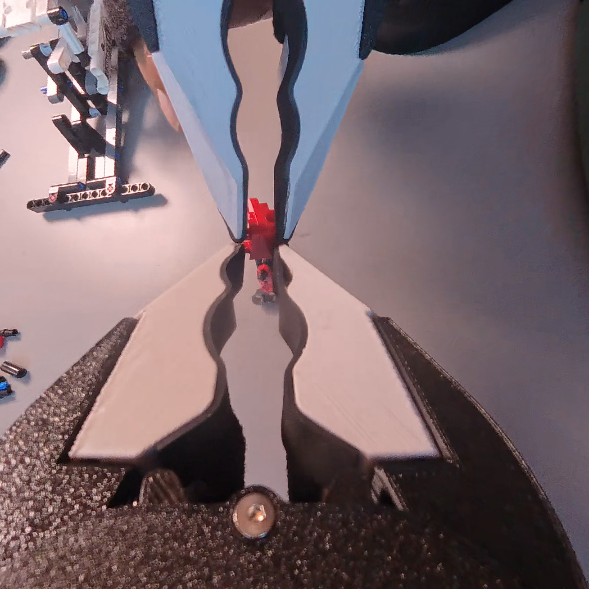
Comparing point (374,118) and point (278,254), the more distant object is point (374,118).
Point (374,156) and point (162,401) sit about 203 mm from each other.
From the camera's viewpoint, the closer of point (368,230) and point (162,401) is point (162,401).
Measured from the camera, the closer of point (265,136) and point (304,287) is point (304,287).
The z-distance from the camera to point (374,156) is 227 mm.
From point (265,136) to point (278,254) it is 152 mm.
